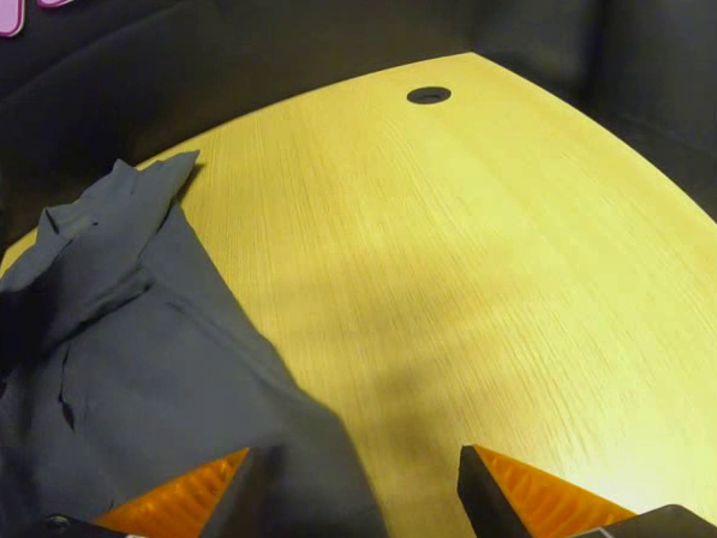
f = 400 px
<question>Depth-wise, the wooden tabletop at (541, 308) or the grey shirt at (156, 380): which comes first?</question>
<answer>The nearer to the camera, of the wooden tabletop at (541, 308) and the grey shirt at (156, 380), is the wooden tabletop.</answer>
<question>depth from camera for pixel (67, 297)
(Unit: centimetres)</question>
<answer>Looking through the camera, pixel (67, 297) is about 32.7 cm away.</answer>
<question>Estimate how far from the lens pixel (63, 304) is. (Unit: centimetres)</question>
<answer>The range from the camera to pixel (63, 304) is 32.4 cm.</answer>
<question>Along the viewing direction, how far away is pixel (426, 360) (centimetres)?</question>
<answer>From where the picture was taken, pixel (426, 360) is about 21.5 cm away.</answer>
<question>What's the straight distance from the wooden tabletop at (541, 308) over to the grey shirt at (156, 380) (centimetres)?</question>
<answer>The direct distance between the wooden tabletop at (541, 308) and the grey shirt at (156, 380) works out to 27.5 cm.</answer>
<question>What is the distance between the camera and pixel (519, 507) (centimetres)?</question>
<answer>Measured from the camera, pixel (519, 507) is 8.4 cm away.</answer>
